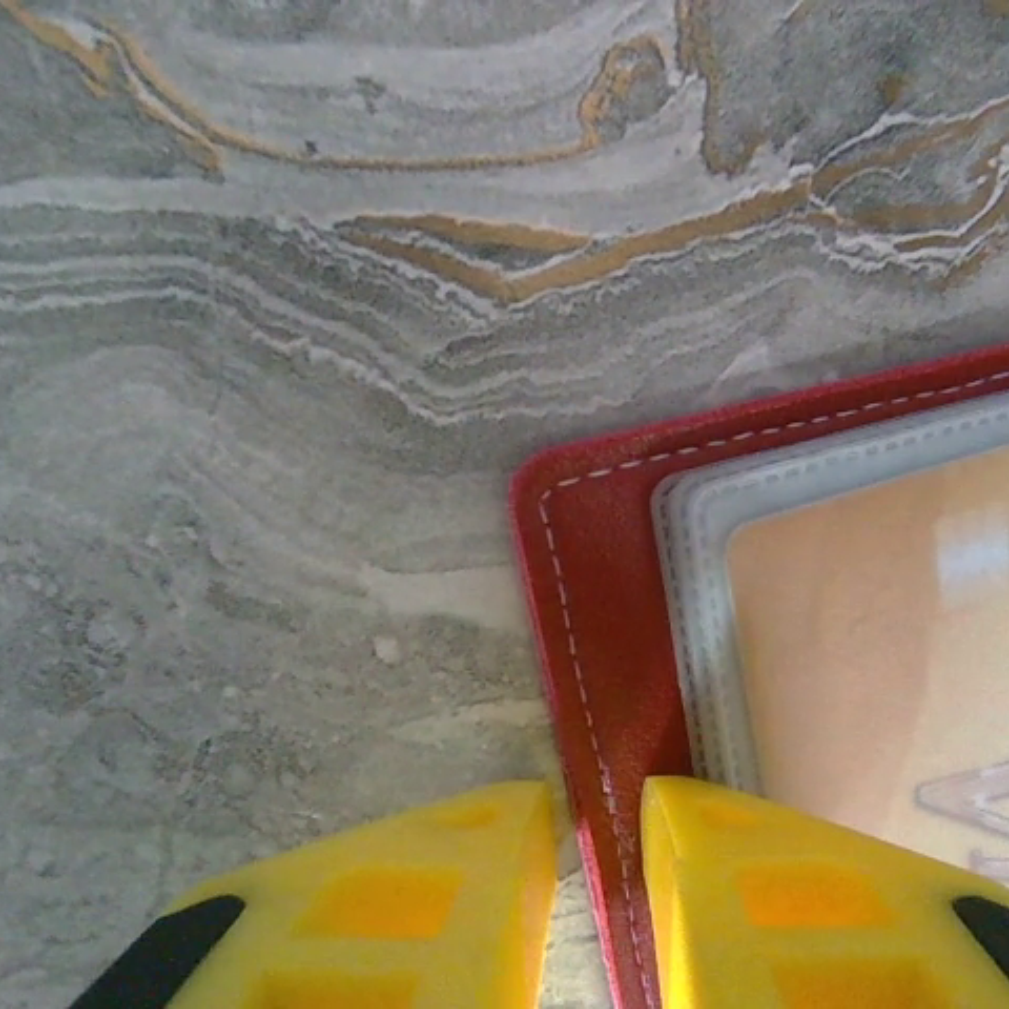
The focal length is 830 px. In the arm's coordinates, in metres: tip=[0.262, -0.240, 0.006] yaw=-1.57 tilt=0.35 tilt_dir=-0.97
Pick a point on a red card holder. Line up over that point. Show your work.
Red card holder: pixel (583, 524)
Where the gripper would land: (598, 815)
Offset right in the image ≈ -0.002 m
Offset up in the image ≈ 0.035 m
Image right, in the arm's axes = (cos(yaw), sin(yaw)) = (cos(-1.57), sin(-1.57)) = (0.001, -1.000)
Image up, in the arm's axes = (-sin(yaw), cos(yaw)) = (1.000, 0.001)
Move = offset right × image right + offset up × image up = -0.002 × (0.001, -1.000) + 0.035 × (1.000, 0.001) = (0.035, 0.002) m
Goal = tip + move = (0.262, -0.240) + (0.035, 0.002) = (0.297, -0.238) m
Distance to move = √(0.035² + 0.002²) = 0.035 m
Lined up before the move (within 0.02 m)? 0.035 ≥ 0.02, so no
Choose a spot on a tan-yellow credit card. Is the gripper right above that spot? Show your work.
Tan-yellow credit card: pixel (961, 631)
Where the gripper would land: (598, 815)
Offset right in the image ≈ 0.038 m
Offset up in the image ≈ 0.022 m
Image right, in the arm's axes = (cos(yaw), sin(yaw)) = (cos(-1.57), sin(-1.57)) = (0.001, -1.000)
Image up, in the arm's axes = (-sin(yaw), cos(yaw)) = (1.000, 0.001)
Move = offset right × image right + offset up × image up = 0.038 × (0.001, -1.000) + 0.022 × (1.000, 0.001) = (0.022, -0.038) m
Goal = tip + move = (0.262, -0.240) + (0.022, -0.038) = (0.284, -0.278) m
Distance to move = √(0.022² + (-0.038)²) = 0.044 m
Lined up (within 0.02 m)? 0.044 ≥ 0.02, so no
